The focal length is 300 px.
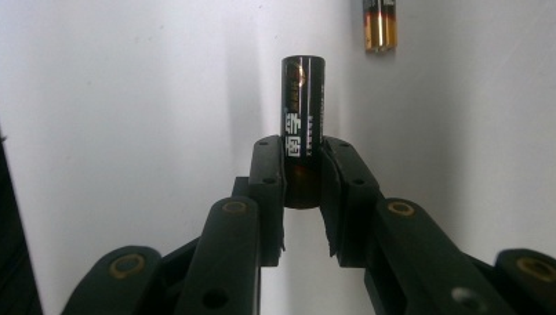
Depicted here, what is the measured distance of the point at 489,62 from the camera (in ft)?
0.48

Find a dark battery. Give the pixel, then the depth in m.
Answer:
[302,127], 0.089 m

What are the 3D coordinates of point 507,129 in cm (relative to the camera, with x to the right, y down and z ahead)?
(11.8, -1.5, 15.3)

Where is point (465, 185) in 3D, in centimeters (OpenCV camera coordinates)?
(9.8, 1.5, 15.7)

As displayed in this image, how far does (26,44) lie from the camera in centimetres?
13.7

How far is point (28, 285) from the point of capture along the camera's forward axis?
0.729 feet

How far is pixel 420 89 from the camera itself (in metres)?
0.15

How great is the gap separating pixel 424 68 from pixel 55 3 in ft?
0.58

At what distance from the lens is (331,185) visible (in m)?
0.09

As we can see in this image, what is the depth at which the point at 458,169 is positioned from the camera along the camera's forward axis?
0.15 meters

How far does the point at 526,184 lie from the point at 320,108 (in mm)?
141

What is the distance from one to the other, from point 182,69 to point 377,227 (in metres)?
0.12

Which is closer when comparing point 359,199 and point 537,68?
point 359,199

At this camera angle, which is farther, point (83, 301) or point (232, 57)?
point (232, 57)

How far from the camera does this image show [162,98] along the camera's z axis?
14.3 centimetres

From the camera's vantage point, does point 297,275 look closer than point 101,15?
No

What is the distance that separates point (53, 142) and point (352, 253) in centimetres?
14.7

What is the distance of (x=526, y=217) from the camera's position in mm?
161
